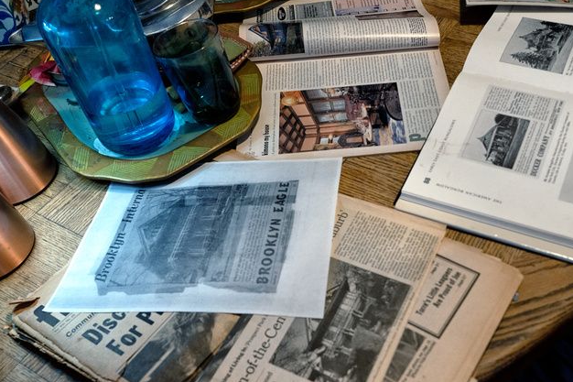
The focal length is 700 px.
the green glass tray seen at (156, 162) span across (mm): 225
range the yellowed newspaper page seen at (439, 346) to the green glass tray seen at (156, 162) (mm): 362
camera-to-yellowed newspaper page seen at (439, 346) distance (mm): 592
